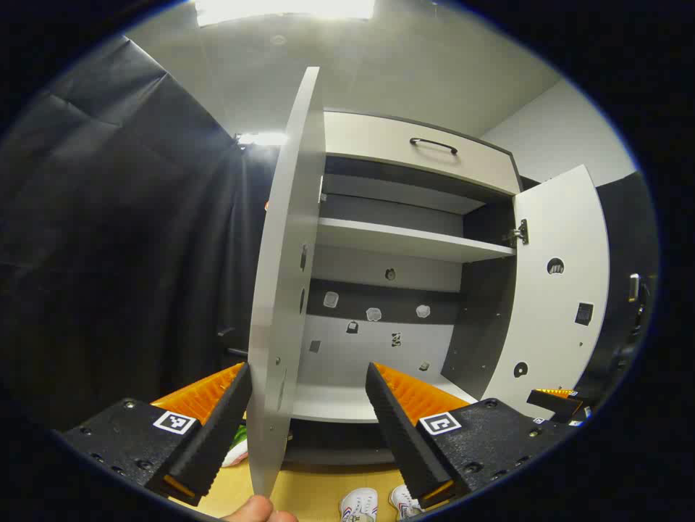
more remote of the surface at x=491, y=317 and the surface at x=254, y=154 - The surface at x=254, y=154.
camera depth of the surface at x=200, y=262 - 842 millimetres.
the surface at x=143, y=317 distance from viewpoint - 444 millimetres.
